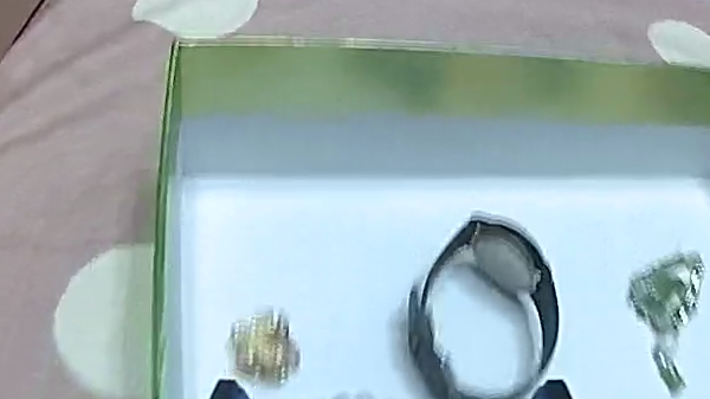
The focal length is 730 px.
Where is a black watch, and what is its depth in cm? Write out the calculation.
Position in the image: (508, 258)
Edge pixels: (430, 394), (539, 251)
Apparent size = sqrt((539 - 430)**2 + (394 - 251)**2) = 180 px
Physical size ~ 6.7 cm
Depth = focal length * physical size / apparent size = 730 * 6.7 / 180 = 27.2 cm
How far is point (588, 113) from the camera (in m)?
0.31
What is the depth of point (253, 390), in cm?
24.2
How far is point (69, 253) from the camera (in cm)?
26.5
